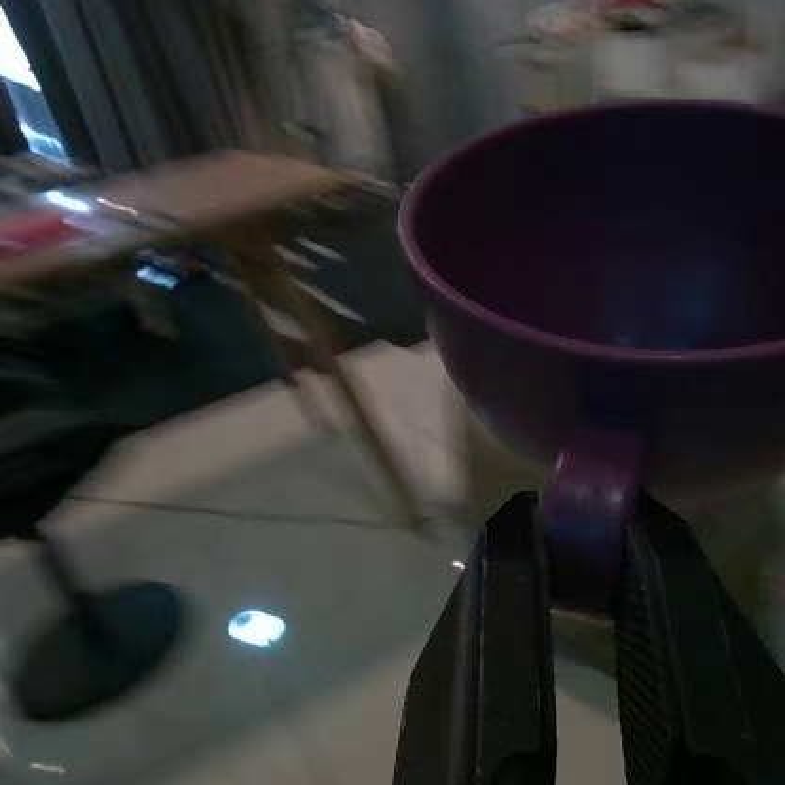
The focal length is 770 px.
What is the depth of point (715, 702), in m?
0.07
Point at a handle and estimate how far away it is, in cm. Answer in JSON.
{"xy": [590, 497], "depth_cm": 9.5}
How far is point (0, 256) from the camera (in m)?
1.01
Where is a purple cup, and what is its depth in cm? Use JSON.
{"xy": [675, 289], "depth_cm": 16.7}
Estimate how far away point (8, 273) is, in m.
0.93
